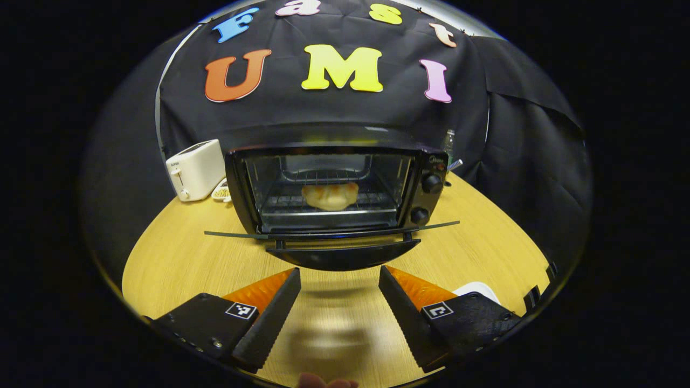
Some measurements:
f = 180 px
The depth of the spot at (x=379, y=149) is two hundred twenty-five millimetres.
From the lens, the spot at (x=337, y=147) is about two hundred fifteen millimetres away.
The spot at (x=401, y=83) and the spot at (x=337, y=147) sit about six hundred ninety-seven millimetres from each other.
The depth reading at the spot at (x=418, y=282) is one hundred seven millimetres.
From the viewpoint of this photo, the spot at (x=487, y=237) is three hundred nine millimetres away.
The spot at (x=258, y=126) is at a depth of five hundred ninety-two millimetres.
